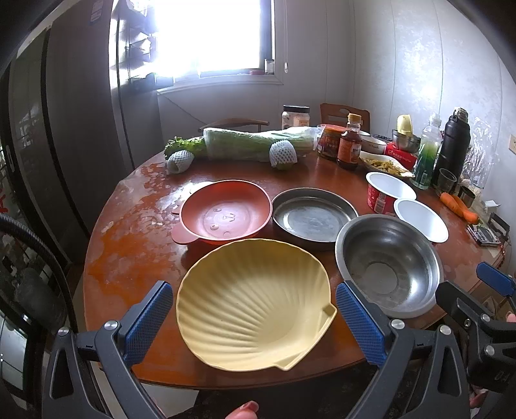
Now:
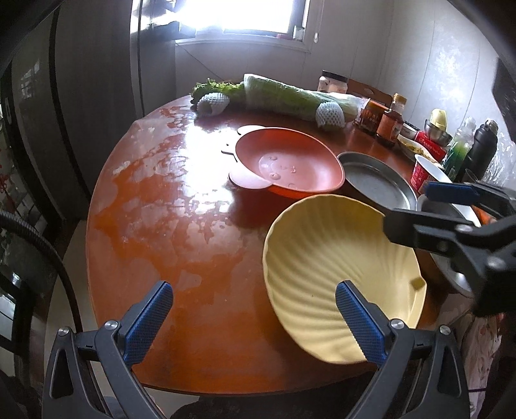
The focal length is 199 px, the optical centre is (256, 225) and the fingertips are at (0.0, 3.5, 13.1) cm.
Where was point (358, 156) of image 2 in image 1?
[300, 191]
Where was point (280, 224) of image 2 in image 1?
[196, 269]
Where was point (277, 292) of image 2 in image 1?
[188, 327]
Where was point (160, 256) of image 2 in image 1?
[127, 293]
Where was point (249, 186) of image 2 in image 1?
[182, 241]
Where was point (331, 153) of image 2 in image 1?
[266, 197]
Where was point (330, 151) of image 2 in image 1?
[266, 195]
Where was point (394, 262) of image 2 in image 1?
[308, 290]
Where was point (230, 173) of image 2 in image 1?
[172, 232]
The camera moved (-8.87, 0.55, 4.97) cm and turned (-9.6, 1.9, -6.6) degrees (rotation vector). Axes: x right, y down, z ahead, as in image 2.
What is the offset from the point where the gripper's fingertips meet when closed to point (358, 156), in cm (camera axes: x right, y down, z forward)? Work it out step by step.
Same point in image 1: (300, 191)
Lens distortion: too large to triangulate
Depth by eye ≈ 27.6 cm
Right of the camera ≈ 16.5 cm
Down from the camera ≈ -11.1 cm
Offset = (right, down, depth) - fingertips = (16.5, -11.1, 27.6) - (0.0, 3.5, 13.1) = (16.5, -14.6, 14.5) cm
Between the fingers? no
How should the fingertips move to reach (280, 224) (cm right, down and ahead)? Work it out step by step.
Same point in image 1: (196, 269)
Lens distortion: small
With the camera's turn undone = (196, 269) rotated by (9.6, -1.9, 6.6) degrees = (187, 228)
Disparity in x = 187 - 280 = -93 px
Pixels from centre = 187 - 256 = -69 px
Depth = (focal length * move right - pixels from centre * move ahead) / disparity = (199 * (-8.87) - (-69) * 4.97) / (-93) = (-1765.13 - (-342.93)) / (-93) = -1422.2 / (-93) = 15.3 cm
Right of the camera = (x - centre x) * depth / focal length = (280 - 256) * 15.3 / 199 = 1.8 cm
Down from the camera = (y - centre y) * depth / focal length = (224 - 225) * 15.3 / 199 = -0.1 cm
Offset = (right, down, depth) - fingertips = (1.8, -0.1, 15.3) - (0.0, 3.5, 13.1) = (1.8, -3.6, 2.2) cm
Between the fingers? no
